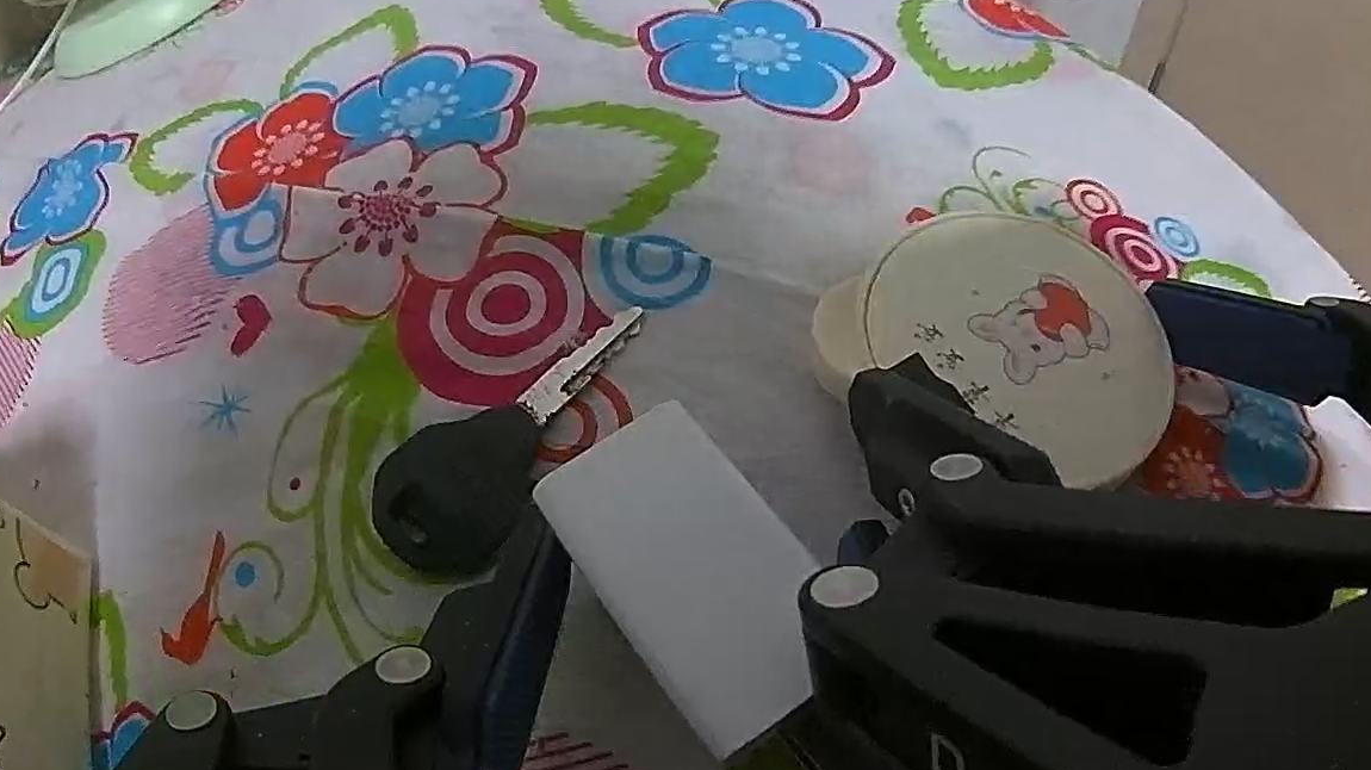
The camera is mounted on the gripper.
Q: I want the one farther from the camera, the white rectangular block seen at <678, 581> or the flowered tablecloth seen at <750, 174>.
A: The flowered tablecloth
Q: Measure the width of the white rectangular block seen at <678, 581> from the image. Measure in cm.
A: Approx. 2.5 cm
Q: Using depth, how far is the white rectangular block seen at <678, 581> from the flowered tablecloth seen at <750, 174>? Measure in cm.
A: Approx. 13.0 cm
